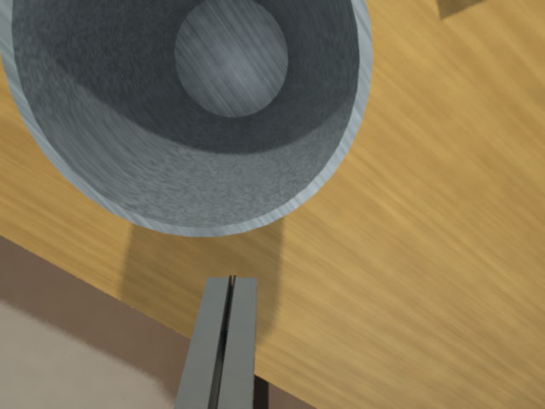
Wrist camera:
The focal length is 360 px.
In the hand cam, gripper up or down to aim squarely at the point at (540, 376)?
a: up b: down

b

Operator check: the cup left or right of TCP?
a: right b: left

b

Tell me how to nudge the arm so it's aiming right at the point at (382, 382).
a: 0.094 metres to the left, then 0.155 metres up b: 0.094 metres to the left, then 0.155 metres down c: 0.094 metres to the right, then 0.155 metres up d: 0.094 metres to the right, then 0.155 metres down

d

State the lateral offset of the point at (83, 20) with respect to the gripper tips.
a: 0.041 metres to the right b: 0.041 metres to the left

b

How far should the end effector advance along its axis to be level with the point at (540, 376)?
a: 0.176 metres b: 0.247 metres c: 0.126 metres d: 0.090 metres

d

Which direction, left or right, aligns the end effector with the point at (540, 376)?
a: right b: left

a

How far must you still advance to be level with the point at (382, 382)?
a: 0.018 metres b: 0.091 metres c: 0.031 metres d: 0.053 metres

b

